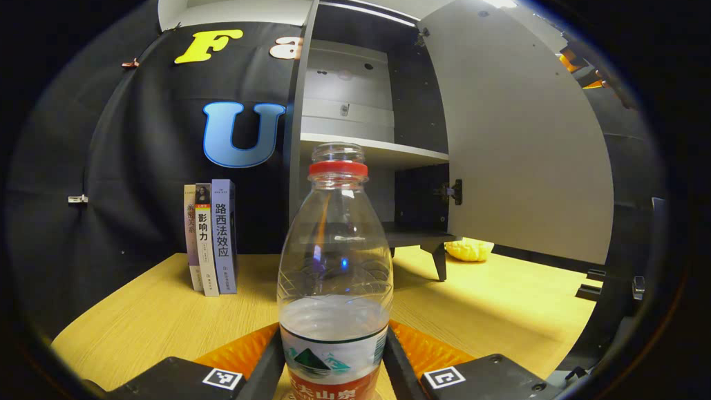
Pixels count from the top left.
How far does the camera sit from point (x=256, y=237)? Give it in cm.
~72.2 cm
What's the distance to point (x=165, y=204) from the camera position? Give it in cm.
~56.9 cm
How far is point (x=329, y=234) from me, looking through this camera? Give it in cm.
~9.9 cm
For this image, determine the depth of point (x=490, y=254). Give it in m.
~0.741 m
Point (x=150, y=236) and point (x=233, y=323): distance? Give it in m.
~0.626 m
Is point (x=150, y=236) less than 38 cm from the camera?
No
